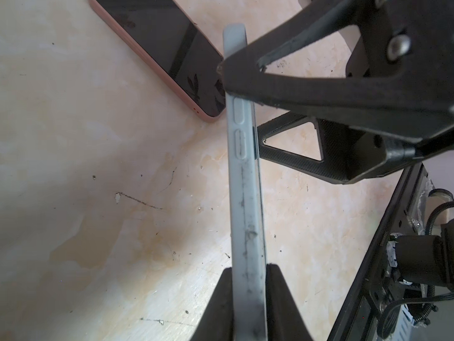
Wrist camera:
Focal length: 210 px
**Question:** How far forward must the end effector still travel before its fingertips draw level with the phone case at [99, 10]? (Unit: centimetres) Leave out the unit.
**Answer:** 16

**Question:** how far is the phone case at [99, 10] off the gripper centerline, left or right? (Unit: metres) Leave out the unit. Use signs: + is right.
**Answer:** -0.13

